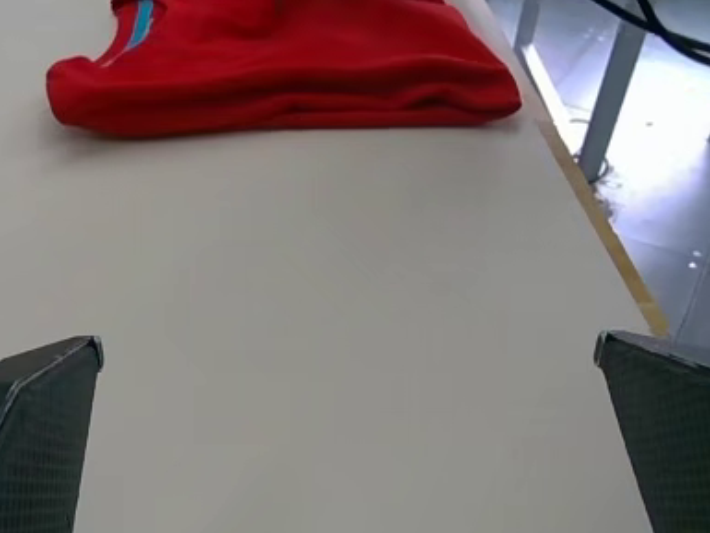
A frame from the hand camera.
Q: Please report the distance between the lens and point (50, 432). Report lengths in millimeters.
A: About 76 mm.
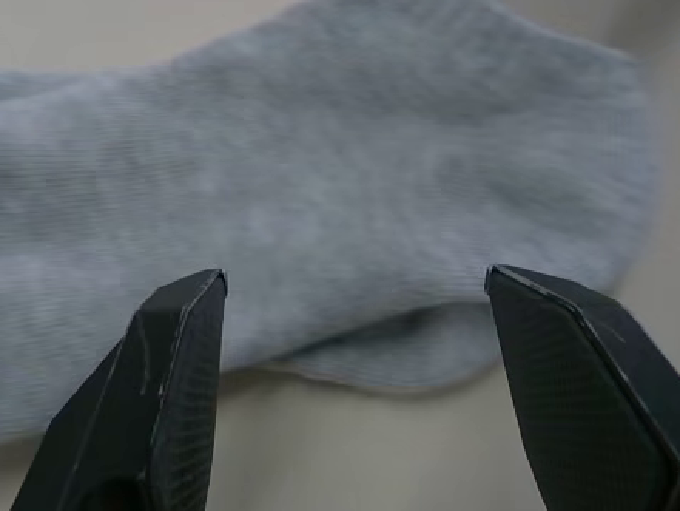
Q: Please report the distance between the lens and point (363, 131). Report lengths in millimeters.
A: About 139 mm.
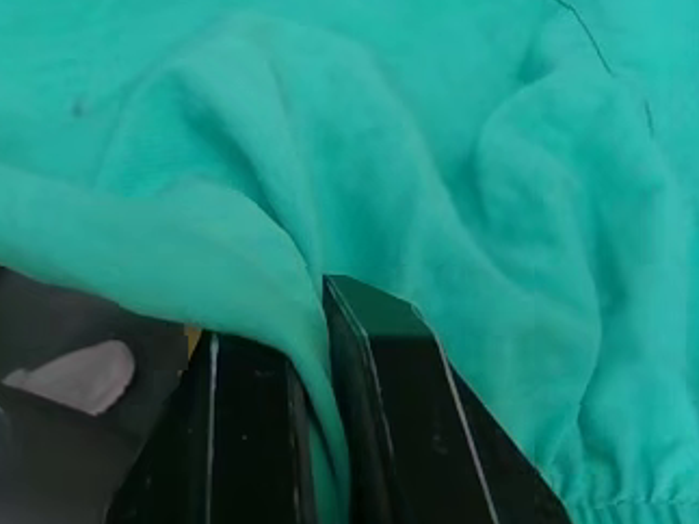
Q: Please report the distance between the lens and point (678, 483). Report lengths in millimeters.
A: About 110 mm.
